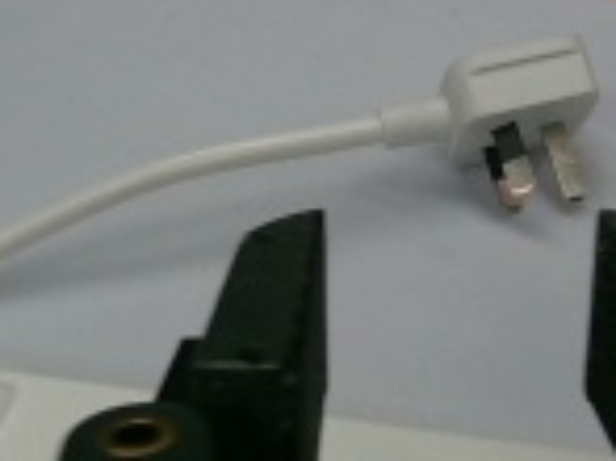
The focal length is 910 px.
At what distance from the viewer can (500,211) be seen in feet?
0.752

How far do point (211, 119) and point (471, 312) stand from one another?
110mm

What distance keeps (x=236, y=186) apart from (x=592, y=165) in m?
0.097

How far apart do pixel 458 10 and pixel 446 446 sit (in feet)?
0.573

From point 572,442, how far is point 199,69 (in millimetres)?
175

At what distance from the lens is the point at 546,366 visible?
0.194 meters

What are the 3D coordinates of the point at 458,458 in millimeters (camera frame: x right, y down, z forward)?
(26, 40, 157)

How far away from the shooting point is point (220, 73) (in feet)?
0.966

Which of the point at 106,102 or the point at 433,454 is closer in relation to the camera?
the point at 433,454

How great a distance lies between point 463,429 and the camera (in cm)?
18.8

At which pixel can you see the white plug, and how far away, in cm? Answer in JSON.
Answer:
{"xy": [521, 106], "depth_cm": 21.1}

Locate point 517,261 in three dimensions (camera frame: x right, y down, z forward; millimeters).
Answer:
(51, 8, 216)

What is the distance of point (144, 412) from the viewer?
0.248 ft

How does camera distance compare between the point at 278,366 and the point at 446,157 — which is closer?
the point at 278,366

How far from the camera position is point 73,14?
1.111 ft

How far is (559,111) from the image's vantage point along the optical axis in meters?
0.218

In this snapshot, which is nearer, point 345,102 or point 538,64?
point 538,64

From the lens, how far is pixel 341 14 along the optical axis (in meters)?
0.304
